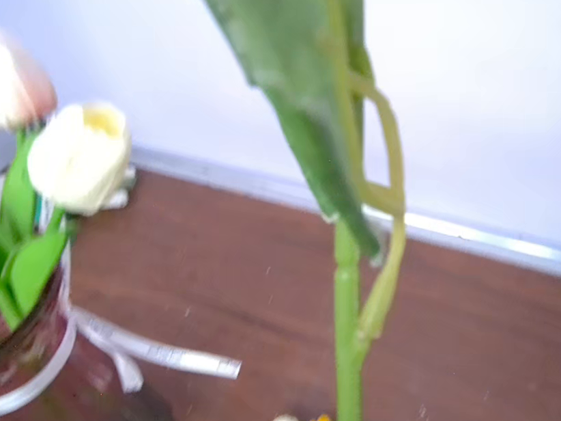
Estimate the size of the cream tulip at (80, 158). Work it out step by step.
Real span ≈ 4.8 cm
Opposite edges: (49, 200), (118, 109)
Span in pixels = sqrt((118 - 49)^2 + (200 - 109)^2) = 114 px
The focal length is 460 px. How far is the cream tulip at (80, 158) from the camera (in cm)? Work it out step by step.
Depth = focal length * real span / span in pixels = 460 * 4.8 / 114 = 19.4 cm
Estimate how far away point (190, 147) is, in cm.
61.9
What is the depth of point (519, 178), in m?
0.449
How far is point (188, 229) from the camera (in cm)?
60.9
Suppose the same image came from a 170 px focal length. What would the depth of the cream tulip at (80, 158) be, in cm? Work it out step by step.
Depth = focal length * real span / span in pixels = 170 * 4.8 / 114 = 7.2 cm
